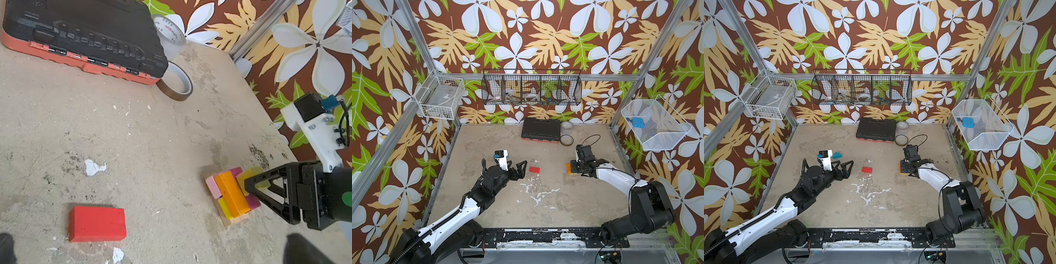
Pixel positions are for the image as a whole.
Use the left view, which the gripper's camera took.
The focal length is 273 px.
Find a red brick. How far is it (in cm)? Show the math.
Position in the image: (96, 223)
Endpoints: (68, 224), (125, 224)
Apparent size = 125 − 68 = 57 px
True size ≈ 6.2 cm
Distance = focal length × true size ÷ apparent size = 273 × 6.2 ÷ 57 = 29.7 cm
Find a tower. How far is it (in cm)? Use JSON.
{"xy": [231, 195], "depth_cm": 39.2}
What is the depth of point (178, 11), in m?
0.703
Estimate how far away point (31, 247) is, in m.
0.257
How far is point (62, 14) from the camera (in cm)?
40.3
